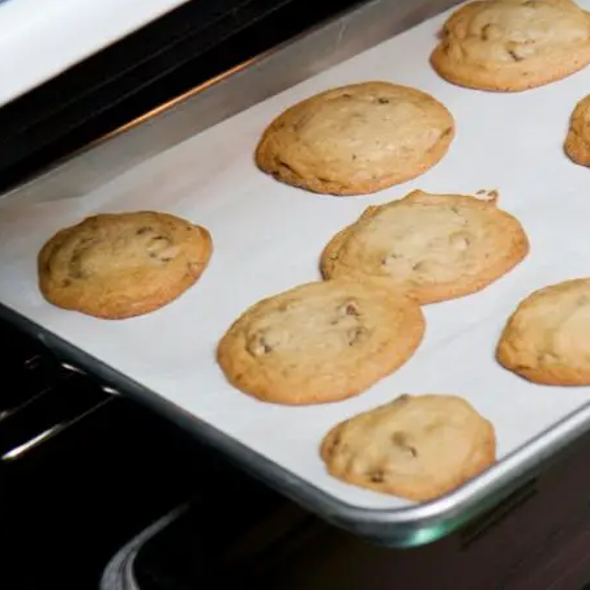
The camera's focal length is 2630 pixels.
Q: Which has the larger depth value, the surface at column 552, row 26 or the golden brown cookie seen at column 320, row 342?
A: The surface at column 552, row 26.
Q: Estimate, in the real 3D scene, the distance from the golden brown cookie seen at column 320, row 342 to the surface at column 387, row 142.
A: About 5.5 inches.
Q: How far does the camera sit from the surface at column 504, row 373?
A: About 39.9 inches.
